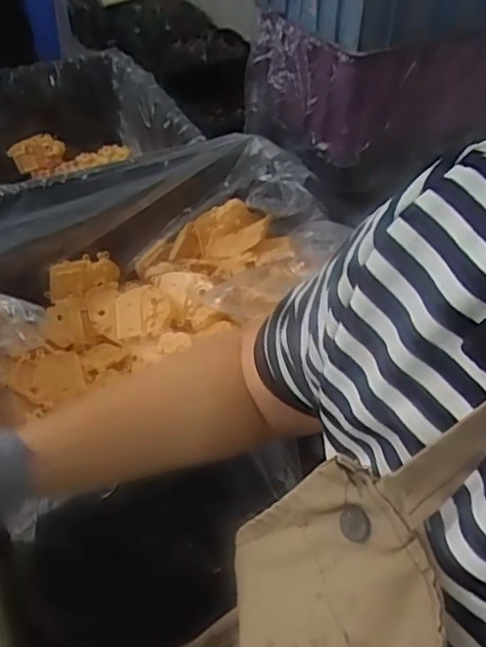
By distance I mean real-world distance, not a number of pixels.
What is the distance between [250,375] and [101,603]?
30.5 cm

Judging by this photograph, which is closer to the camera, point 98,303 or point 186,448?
point 186,448

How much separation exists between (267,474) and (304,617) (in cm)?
32.1

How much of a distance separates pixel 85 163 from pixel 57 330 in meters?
0.50

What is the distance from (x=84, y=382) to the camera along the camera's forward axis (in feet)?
2.66

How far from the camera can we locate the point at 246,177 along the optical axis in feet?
3.04

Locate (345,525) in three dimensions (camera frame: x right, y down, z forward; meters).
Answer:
(0.040, 0.079, 0.254)

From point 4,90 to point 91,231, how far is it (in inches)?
19.26

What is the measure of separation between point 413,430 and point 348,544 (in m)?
0.05

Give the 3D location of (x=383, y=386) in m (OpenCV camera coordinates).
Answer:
(0.057, 0.025, 0.263)

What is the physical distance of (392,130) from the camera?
1.36m

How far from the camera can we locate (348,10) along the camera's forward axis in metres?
1.19

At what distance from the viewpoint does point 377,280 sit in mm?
274

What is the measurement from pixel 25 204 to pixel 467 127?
105.0 cm

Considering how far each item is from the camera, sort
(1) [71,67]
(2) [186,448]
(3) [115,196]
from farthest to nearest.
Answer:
(1) [71,67] → (3) [115,196] → (2) [186,448]

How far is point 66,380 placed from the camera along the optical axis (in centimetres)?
79.5

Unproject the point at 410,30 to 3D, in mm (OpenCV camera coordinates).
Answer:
(313, -551, 1214)

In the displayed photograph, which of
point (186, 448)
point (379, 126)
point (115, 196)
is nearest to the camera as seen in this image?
point (186, 448)

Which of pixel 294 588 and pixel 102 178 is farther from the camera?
pixel 102 178

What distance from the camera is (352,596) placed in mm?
246

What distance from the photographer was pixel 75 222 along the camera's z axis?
31.34 inches

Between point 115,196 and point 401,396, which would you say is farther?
point 115,196

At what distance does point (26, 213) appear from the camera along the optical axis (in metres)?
0.81
